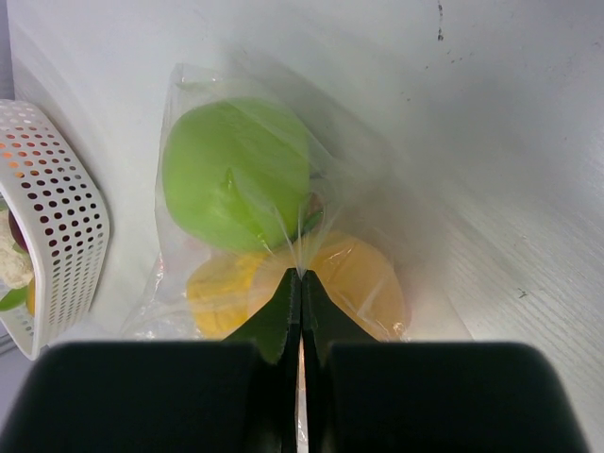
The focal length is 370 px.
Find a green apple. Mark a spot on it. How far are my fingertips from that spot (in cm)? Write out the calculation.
Where the fingertips would meet: pixel (301, 278), depth ≈ 14.9 cm
Green apple: pixel (236, 174), depth ≈ 16.7 cm
Ahead = object depth - fingertip depth = 16.7 - 14.9 = 1.8 cm
Right of the fingertips ≈ -2.9 cm
Down from the fingertips ≈ -4.5 cm
Distance = √(ahead² + right² + down²) = √(1.8² + (-2.9)² + (-4.5)²) = 5.6 cm
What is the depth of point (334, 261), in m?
0.190
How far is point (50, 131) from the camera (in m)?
0.387
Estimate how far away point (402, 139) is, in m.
0.181
